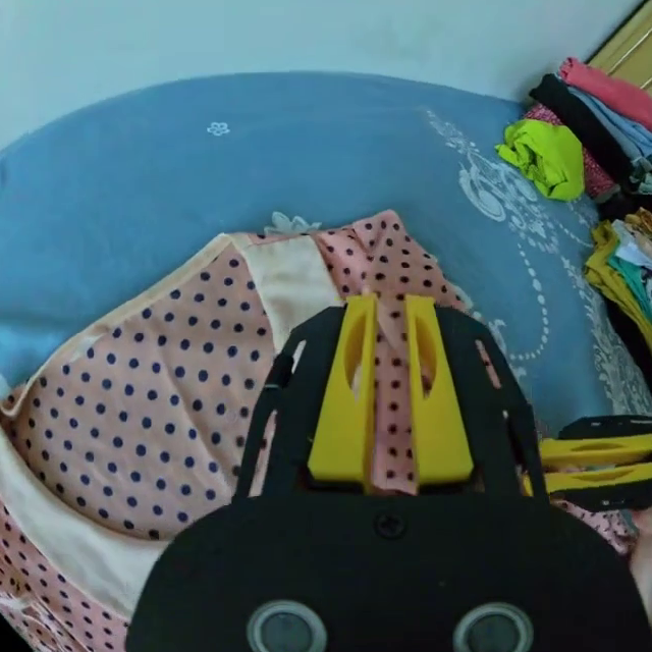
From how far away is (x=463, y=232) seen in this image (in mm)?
287

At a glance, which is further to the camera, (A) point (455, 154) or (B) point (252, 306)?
(A) point (455, 154)

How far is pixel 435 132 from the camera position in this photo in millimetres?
355

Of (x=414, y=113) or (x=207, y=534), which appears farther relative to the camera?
(x=414, y=113)

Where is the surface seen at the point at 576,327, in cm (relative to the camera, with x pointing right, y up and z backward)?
(34.1, -0.7, -29.4)

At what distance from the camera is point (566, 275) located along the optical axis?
0.332m

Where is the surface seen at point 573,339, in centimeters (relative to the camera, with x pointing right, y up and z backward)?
(32.1, -2.3, -28.2)

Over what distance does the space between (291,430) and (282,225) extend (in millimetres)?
186

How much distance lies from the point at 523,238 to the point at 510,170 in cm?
18.9

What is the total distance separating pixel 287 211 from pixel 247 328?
114mm

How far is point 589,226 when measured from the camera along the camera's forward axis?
0.450 m

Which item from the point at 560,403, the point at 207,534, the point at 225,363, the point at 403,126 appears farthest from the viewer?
the point at 403,126

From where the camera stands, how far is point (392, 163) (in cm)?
29.5

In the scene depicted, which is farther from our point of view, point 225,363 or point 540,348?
point 540,348

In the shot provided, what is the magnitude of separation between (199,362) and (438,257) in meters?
0.228

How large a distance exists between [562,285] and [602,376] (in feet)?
0.496

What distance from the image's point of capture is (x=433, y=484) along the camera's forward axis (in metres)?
0.060

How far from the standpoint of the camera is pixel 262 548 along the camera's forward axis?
0.048 meters

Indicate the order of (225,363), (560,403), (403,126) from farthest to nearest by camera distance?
(403,126) > (560,403) > (225,363)

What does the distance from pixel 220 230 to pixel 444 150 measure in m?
0.337

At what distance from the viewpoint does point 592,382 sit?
267 mm

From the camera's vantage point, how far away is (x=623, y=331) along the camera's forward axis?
322 mm

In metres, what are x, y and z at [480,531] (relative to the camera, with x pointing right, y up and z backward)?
(0.027, -0.041, -0.042)
